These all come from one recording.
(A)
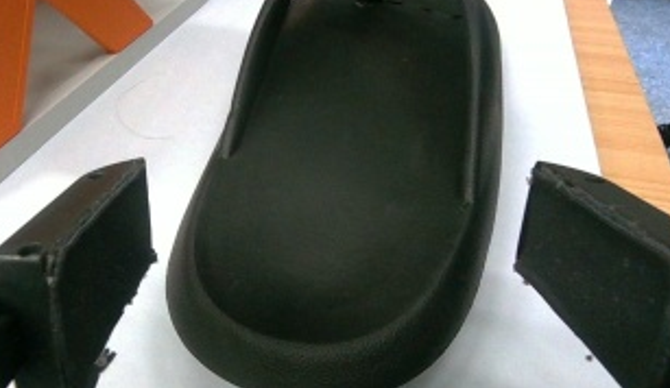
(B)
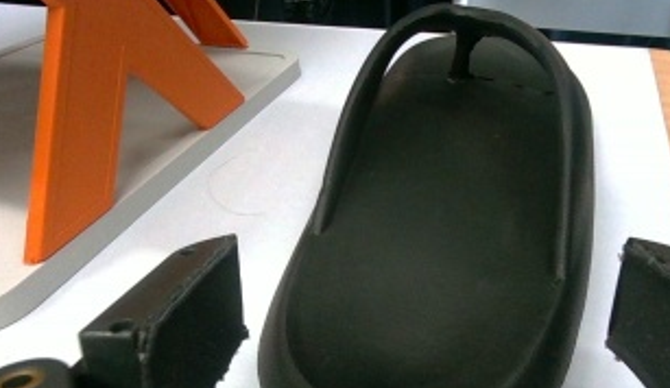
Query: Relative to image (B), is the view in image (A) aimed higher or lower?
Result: Lower.
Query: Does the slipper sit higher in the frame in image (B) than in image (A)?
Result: No.
